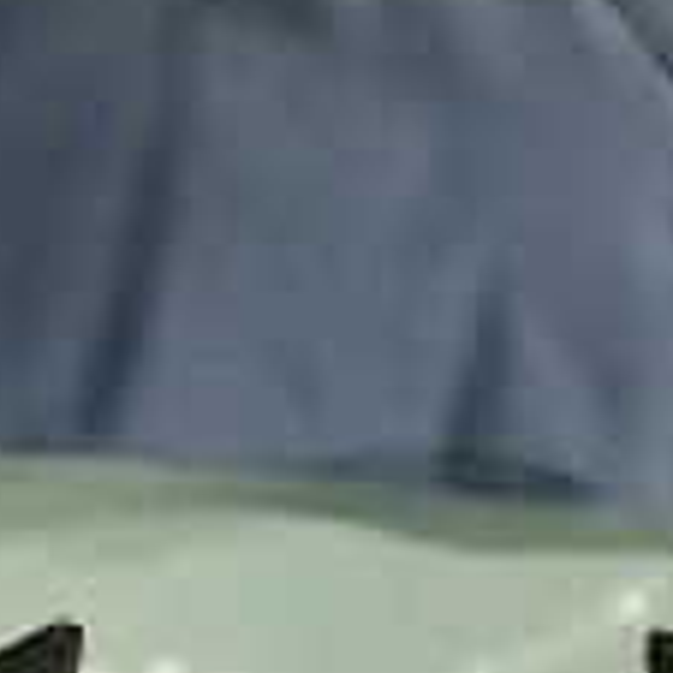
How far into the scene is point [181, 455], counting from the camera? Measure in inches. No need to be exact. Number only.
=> 13
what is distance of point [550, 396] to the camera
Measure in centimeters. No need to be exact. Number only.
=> 40
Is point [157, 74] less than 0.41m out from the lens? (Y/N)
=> Y
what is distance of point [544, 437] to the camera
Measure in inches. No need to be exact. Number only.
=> 16
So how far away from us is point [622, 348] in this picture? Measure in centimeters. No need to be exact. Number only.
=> 42
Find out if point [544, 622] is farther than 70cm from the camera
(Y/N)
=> N
